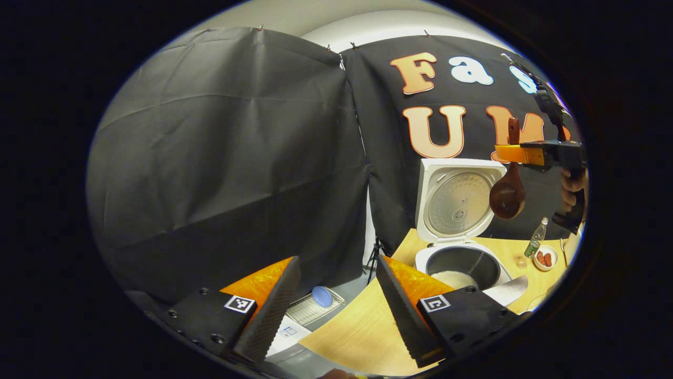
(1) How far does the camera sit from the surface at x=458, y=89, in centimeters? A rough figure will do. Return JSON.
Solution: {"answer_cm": 49}
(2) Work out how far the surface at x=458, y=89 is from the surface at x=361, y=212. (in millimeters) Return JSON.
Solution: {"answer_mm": 1014}
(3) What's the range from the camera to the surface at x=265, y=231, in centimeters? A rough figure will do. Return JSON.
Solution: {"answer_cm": 53}
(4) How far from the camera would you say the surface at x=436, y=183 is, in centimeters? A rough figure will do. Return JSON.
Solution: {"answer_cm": 32}
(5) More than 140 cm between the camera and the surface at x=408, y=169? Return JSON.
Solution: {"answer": false}
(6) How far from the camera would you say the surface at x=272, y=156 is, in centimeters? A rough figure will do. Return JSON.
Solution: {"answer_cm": 52}
